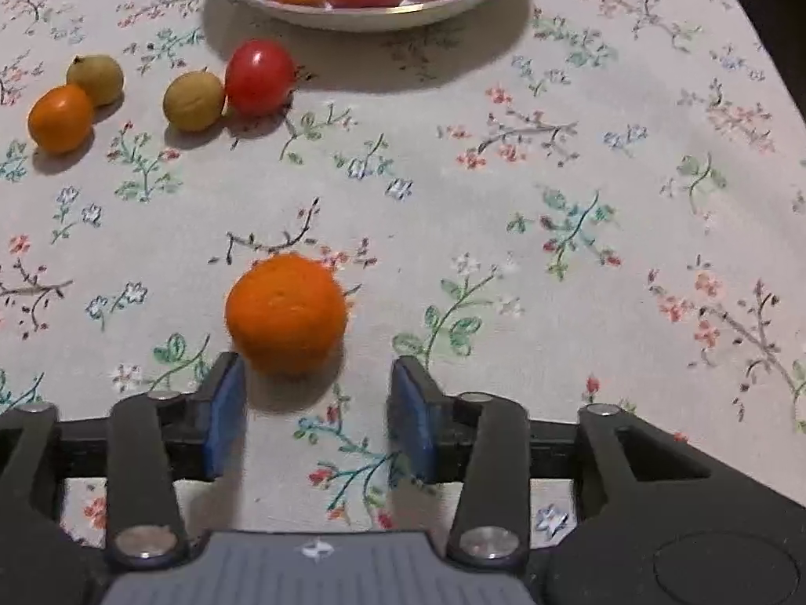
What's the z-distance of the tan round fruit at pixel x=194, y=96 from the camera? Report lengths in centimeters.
Roughly 22.7 cm.

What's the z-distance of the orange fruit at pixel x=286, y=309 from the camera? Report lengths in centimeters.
Roughly 14.7 cm.

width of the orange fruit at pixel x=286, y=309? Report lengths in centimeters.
Close to 3.1 cm.

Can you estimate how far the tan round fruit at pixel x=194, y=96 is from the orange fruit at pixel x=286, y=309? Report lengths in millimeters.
The distance is about 116 mm.

